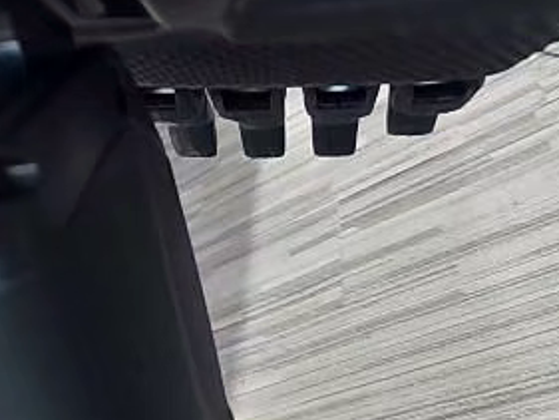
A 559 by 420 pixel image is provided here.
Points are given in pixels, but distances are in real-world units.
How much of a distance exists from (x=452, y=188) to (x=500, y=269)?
234 mm

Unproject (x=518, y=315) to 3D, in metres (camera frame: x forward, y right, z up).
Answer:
(0.956, 0.380, -0.169)

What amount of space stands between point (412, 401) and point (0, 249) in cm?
99.3

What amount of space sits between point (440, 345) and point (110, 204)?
1.01 meters

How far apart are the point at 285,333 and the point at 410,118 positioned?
113.7 centimetres

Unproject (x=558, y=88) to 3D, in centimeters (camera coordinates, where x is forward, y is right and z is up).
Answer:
(121.5, 55.4, 24.1)

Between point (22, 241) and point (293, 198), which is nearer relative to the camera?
point (22, 241)

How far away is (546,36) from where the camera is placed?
0.219ft

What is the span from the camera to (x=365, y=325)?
44.07 inches

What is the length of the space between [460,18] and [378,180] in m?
1.31

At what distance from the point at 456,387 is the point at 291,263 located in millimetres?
507

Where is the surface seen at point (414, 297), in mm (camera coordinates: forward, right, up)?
(1096, 247, -161)

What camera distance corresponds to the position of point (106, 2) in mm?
56

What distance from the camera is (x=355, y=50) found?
0.07m

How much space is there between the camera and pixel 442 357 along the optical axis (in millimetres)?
985

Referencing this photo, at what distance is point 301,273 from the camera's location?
4.298ft

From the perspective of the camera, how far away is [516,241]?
1.04 m

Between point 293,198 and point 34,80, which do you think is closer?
point 34,80

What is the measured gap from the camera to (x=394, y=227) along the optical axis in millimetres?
1232

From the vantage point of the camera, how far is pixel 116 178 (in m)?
0.06

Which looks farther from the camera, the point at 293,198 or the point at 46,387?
the point at 293,198
